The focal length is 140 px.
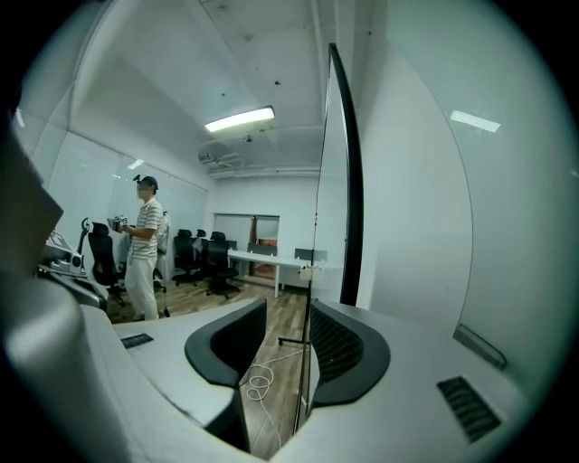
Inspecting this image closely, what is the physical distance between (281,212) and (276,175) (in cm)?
104.2

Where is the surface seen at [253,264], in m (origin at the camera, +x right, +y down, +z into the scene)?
(-1.022, 0.931, 3.721)

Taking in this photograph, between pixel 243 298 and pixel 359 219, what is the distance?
275.6 centimetres

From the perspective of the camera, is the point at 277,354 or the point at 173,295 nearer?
the point at 277,354

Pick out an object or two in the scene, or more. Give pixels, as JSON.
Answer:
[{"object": "person", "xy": [145, 244]}]

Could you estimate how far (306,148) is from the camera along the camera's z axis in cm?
309.7

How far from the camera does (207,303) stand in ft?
6.548

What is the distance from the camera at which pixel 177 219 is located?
105.43 inches

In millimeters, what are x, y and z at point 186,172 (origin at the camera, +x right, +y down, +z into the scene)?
(-2564, -1476, 2765)

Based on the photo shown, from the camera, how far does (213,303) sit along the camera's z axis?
2.039m

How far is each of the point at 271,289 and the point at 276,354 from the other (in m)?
1.877

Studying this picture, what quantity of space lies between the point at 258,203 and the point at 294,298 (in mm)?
2465

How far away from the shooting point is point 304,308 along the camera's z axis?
219.9 centimetres

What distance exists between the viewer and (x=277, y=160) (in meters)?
3.687

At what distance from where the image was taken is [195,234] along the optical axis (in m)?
3.253

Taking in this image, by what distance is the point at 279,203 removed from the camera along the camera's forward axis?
3.391 meters

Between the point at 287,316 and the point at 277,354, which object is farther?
the point at 287,316

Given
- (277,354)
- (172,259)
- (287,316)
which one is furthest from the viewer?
(172,259)
